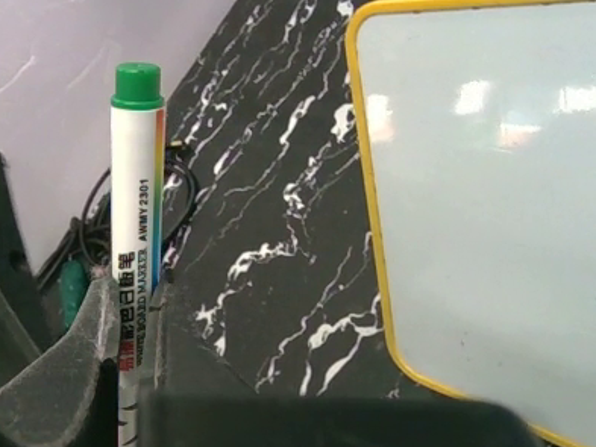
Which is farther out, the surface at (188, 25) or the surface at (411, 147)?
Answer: the surface at (188, 25)
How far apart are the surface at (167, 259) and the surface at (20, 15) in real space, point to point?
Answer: 303mm
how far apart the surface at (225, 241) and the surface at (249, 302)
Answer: 71mm
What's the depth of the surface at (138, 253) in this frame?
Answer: 129mm
